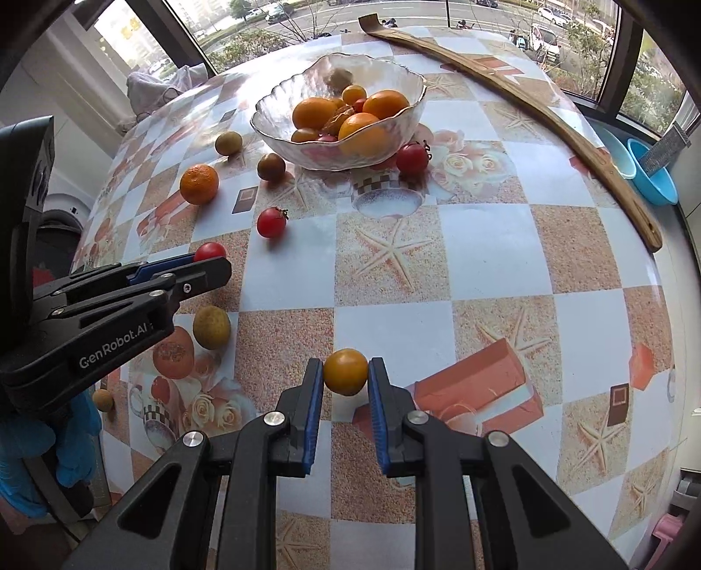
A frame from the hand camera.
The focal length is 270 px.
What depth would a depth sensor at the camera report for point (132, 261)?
22.4 centimetres
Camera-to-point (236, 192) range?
20.4 centimetres
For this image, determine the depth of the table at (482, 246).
14.2 centimetres
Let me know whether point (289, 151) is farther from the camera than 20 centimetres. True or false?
false
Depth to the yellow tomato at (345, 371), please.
10.9 centimetres
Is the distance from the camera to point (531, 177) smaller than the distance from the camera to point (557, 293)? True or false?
false
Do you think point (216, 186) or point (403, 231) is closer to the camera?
point (403, 231)
